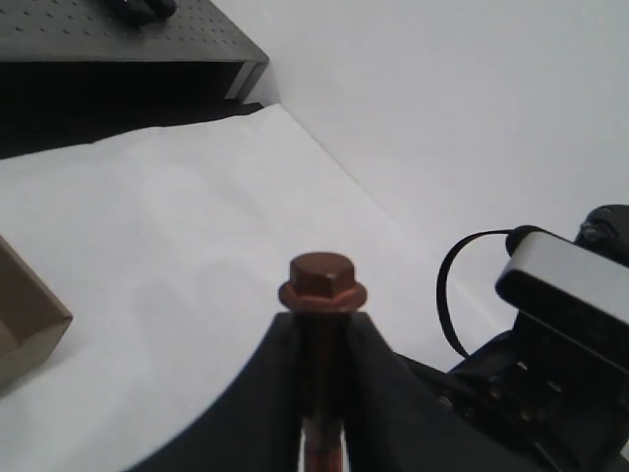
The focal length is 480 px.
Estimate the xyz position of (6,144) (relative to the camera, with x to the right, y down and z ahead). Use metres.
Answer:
(-0.262, -0.060, 0.417)

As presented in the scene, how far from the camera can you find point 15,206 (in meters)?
0.378

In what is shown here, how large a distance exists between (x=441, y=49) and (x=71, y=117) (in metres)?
0.465

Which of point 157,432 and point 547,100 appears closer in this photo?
point 157,432

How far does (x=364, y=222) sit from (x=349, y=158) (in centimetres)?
11.7

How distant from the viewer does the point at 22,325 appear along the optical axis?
0.982 ft

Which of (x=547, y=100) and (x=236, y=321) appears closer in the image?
(x=236, y=321)

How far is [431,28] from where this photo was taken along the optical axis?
0.656m

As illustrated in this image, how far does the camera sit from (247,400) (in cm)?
7.8

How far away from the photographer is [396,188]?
74.7 cm

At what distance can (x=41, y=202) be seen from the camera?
0.395 metres

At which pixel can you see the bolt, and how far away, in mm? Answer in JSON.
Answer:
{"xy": [321, 280], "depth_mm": 103}

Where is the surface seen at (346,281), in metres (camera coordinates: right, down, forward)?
(0.007, 0.015, 0.107)

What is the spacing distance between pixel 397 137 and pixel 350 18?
18.4 centimetres

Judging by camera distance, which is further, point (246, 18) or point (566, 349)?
point (246, 18)

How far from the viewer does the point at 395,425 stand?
0.231ft

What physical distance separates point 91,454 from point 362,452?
0.274 metres

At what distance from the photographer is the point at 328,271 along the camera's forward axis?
0.340 ft
